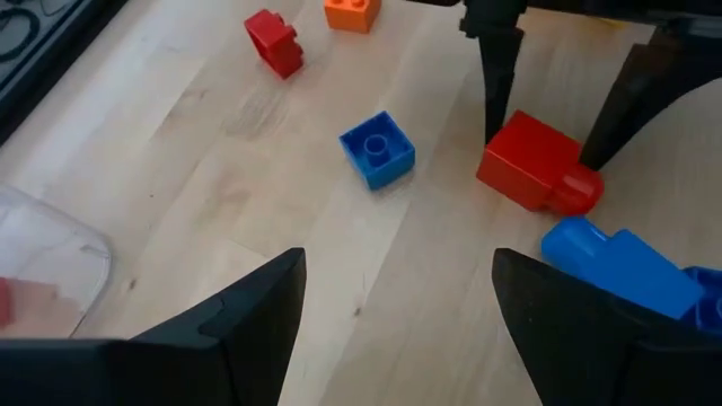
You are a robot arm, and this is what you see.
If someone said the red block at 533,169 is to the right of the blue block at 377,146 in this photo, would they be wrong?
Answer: No.
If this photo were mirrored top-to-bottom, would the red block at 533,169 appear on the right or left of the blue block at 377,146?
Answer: Right.
